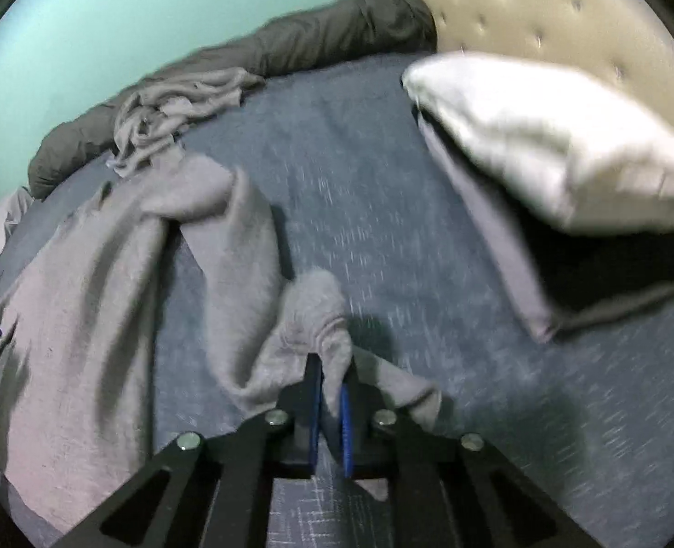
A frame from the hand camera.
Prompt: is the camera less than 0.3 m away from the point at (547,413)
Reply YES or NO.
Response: YES.

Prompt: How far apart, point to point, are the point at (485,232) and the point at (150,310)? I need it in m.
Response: Roughly 0.278 m.

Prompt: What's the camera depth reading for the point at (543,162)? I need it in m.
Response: Roughly 0.098 m.

